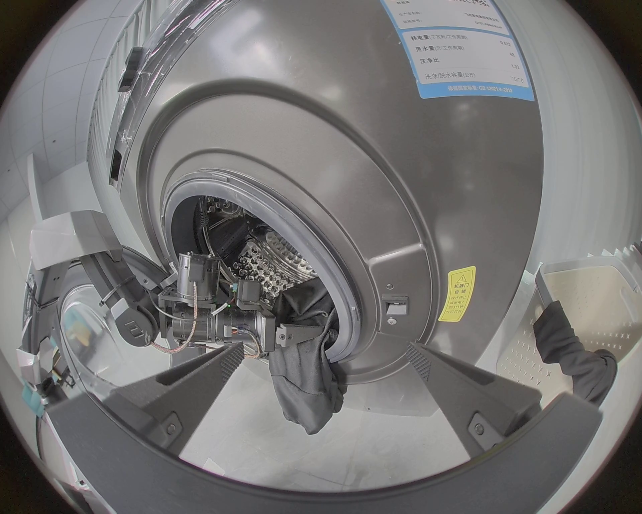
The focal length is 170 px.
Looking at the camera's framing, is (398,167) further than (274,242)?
No

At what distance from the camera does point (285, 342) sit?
8.40 inches

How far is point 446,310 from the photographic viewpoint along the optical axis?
0.370 ft

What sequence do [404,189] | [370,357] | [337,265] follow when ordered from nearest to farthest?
[404,189]
[337,265]
[370,357]

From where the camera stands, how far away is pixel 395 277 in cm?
12.3

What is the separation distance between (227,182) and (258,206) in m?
0.035

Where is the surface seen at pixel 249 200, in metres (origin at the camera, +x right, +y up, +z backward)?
(-0.054, 0.042, -0.122)

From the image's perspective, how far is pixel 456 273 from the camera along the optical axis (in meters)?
0.095

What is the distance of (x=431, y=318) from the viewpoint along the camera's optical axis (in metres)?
0.128

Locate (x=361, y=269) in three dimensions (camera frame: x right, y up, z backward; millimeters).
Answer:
(30, -10, -131)

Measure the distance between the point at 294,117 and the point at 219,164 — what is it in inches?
3.11

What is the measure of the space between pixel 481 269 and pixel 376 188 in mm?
85

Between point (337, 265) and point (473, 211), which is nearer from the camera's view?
point (473, 211)

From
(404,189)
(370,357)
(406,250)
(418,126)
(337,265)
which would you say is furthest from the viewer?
(370,357)

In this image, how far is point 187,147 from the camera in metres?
0.119

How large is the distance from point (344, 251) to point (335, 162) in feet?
0.204

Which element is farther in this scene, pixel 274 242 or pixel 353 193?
pixel 274 242

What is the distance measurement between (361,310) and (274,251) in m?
0.483

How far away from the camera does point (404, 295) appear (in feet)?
0.421

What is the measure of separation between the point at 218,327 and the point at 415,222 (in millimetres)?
243

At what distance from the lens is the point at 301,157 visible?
9.7cm

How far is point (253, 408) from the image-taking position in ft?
1.440

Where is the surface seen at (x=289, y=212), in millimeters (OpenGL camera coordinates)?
(-23, 31, -119)
